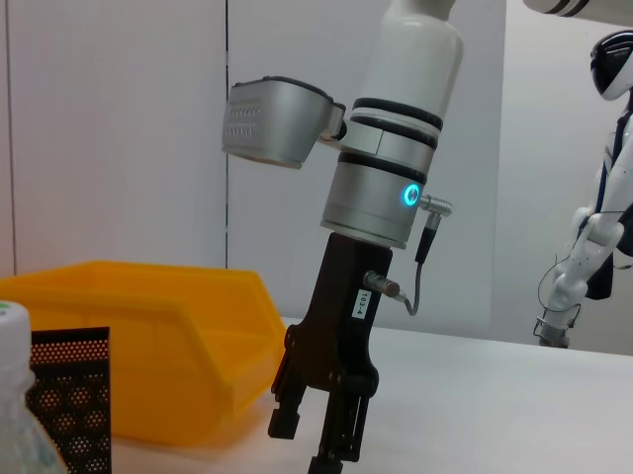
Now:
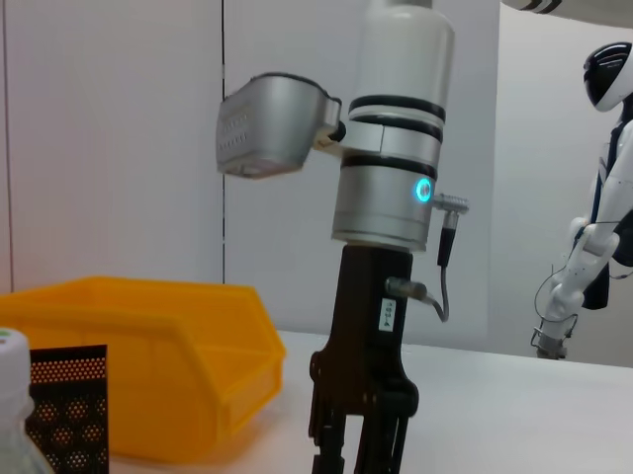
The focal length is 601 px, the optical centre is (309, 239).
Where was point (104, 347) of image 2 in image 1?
[106, 329]
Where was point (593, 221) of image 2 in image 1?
[598, 211]
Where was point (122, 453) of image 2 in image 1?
[124, 436]
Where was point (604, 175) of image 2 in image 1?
[610, 164]
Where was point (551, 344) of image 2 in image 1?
[553, 333]
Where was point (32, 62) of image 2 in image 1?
[34, 44]
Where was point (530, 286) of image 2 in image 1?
[533, 276]
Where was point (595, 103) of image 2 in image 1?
[602, 91]
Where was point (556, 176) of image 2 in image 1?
[561, 165]
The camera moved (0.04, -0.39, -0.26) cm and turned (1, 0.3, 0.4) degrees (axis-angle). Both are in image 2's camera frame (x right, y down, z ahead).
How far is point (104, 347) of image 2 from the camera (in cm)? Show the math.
In image 1: (106, 329)
Lens distortion: small
With the camera's turn undone = (106, 329) rotated by (-1, -0.3, -0.4) degrees = (103, 341)
Shift in y = 341 − 347 = -6 px, too small to triangulate
Estimated depth ≈ 39.5 cm
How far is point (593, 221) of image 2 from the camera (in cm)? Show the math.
In image 1: (598, 211)
Lens distortion: small
With the camera's turn undone = (598, 211) rotated by (-1, -0.3, -0.4) degrees = (594, 220)
Shift in x = 594 − 593 = 1 px, too small to triangulate
Estimated depth ≈ 188.5 cm
